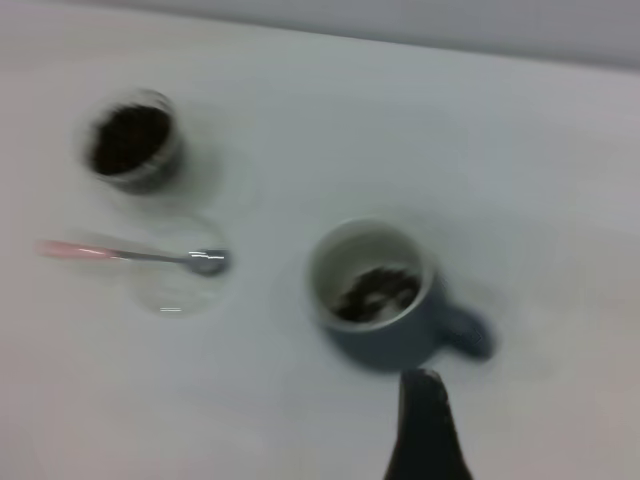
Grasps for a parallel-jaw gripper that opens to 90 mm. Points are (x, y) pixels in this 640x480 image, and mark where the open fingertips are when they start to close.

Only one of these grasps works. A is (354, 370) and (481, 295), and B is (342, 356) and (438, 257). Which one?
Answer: B

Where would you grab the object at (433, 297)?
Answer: [[331, 353], [442, 264]]

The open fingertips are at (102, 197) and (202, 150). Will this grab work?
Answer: Yes

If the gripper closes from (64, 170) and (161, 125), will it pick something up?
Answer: No

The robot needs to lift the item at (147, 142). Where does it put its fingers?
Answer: [[103, 192], [188, 122]]

